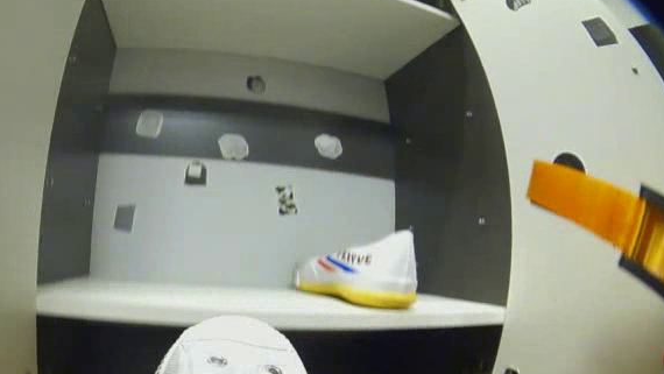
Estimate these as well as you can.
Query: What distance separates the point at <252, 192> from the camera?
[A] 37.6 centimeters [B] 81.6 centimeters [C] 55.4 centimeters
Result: [C] 55.4 centimeters
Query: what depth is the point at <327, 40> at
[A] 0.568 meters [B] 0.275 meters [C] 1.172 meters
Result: [A] 0.568 meters
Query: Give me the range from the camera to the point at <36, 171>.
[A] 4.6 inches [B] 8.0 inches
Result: [B] 8.0 inches
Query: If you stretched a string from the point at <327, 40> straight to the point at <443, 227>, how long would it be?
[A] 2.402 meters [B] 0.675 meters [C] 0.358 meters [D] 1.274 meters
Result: [C] 0.358 meters
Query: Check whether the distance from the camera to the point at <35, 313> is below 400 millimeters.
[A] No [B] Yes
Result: [B] Yes
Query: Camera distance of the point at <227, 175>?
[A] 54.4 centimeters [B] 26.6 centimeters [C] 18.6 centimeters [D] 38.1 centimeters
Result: [A] 54.4 centimeters
